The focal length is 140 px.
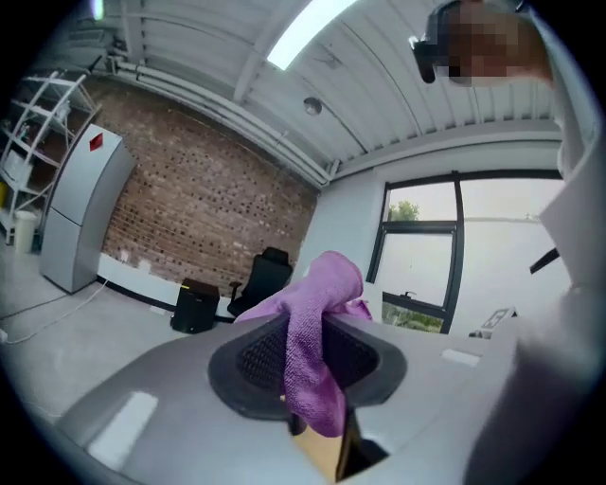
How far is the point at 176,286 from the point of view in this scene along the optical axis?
136.2 cm

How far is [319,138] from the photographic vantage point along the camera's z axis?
1.856 m

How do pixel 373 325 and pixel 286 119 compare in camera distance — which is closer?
pixel 373 325

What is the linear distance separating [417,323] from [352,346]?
1640mm

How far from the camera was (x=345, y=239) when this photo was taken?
1.778 meters

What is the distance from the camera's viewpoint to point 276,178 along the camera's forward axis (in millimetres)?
2067

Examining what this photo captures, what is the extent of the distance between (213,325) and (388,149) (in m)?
3.174

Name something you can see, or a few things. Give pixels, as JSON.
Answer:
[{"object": "cloth", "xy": [316, 360]}]

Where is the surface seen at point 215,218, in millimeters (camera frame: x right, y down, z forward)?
(-1083, -296, 1625)

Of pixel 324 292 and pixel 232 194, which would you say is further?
pixel 232 194

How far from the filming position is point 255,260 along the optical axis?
5.708 ft

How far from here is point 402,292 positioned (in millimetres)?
1261

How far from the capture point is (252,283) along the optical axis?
164.1 centimetres

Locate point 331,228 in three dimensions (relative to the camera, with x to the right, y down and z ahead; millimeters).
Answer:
(439, -190, 2037)

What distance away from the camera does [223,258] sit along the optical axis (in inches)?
67.14

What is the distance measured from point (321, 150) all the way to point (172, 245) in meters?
2.497

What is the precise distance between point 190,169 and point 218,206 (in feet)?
1.985

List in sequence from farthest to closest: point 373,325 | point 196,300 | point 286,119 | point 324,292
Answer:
1. point 286,119
2. point 196,300
3. point 324,292
4. point 373,325
